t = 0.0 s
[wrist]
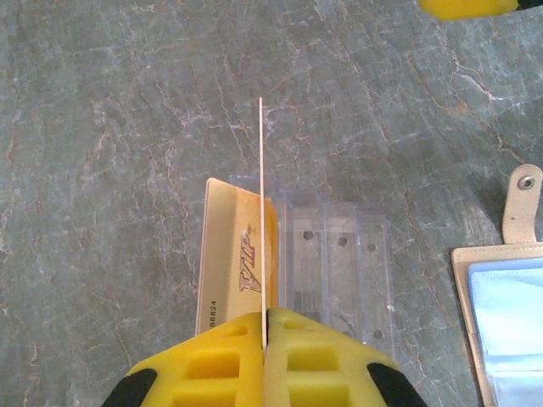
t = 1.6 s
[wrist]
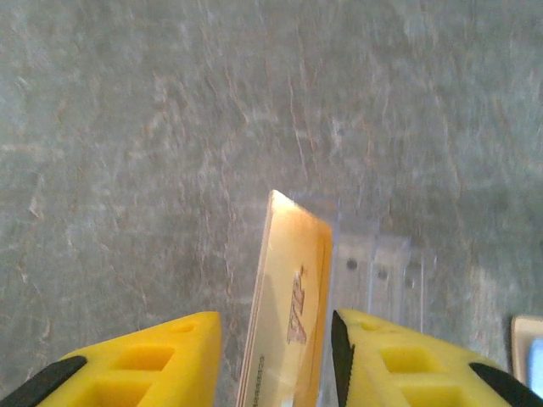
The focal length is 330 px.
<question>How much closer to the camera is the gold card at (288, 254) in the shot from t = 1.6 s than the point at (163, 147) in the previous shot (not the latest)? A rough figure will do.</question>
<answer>6 inches</answer>
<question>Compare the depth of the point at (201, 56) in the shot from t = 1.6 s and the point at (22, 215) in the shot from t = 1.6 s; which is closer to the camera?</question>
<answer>the point at (22, 215) in the shot from t = 1.6 s</answer>
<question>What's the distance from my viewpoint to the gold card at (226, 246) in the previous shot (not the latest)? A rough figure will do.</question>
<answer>6 inches</answer>
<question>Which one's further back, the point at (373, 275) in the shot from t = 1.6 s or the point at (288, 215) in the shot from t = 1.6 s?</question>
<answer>the point at (373, 275) in the shot from t = 1.6 s</answer>
